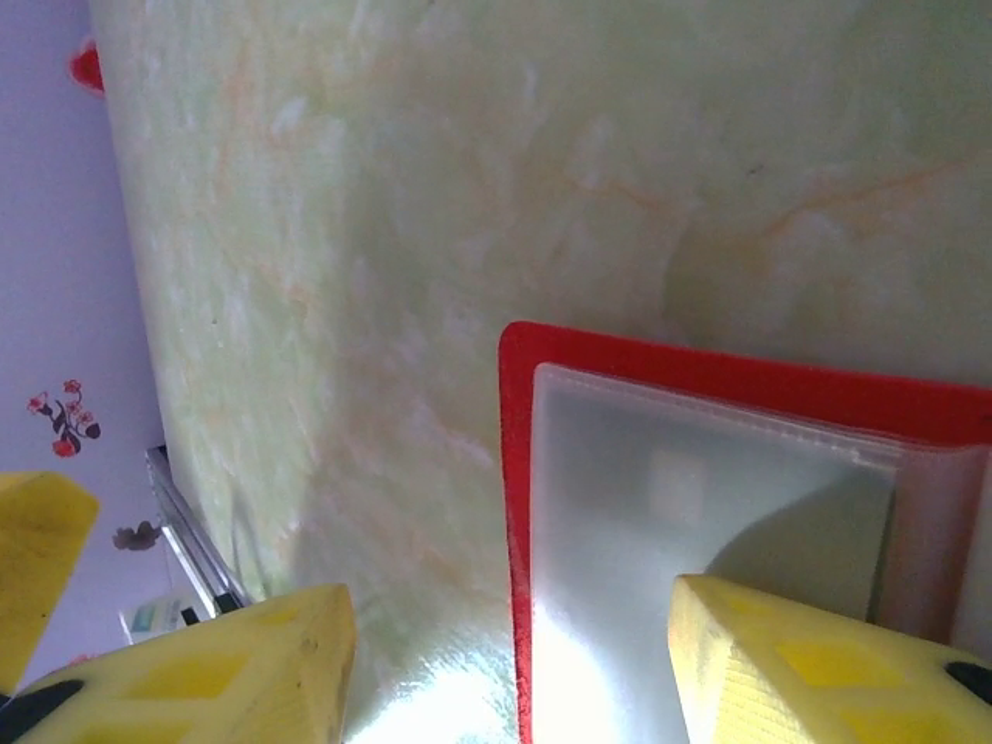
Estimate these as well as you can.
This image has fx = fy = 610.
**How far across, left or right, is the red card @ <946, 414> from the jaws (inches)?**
right: 1.9 inches

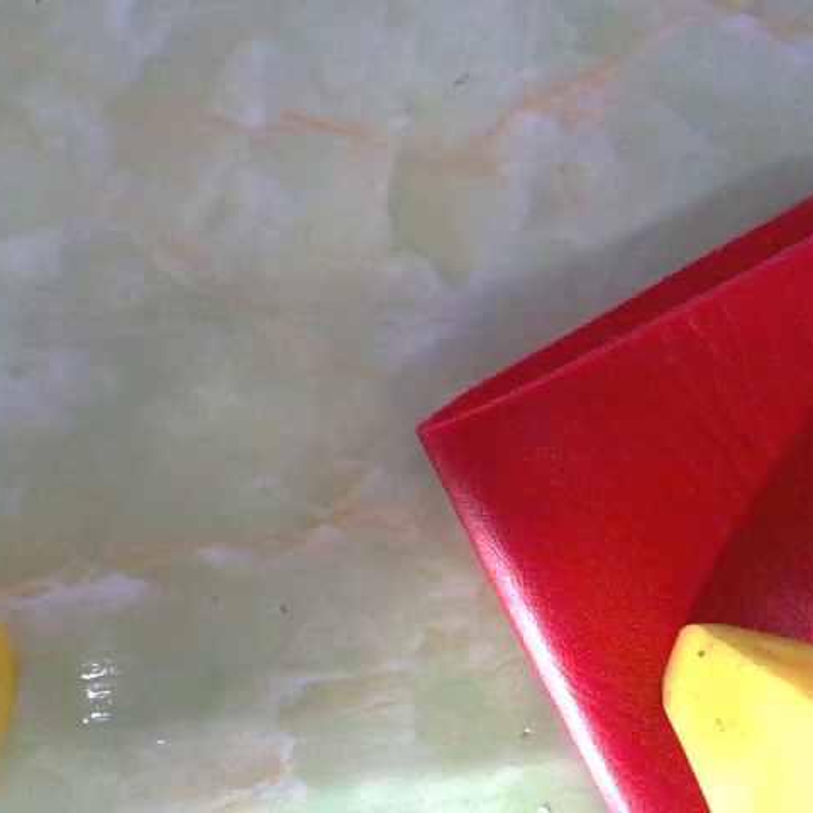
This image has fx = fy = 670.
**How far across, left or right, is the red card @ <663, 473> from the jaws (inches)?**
right: 1.7 inches

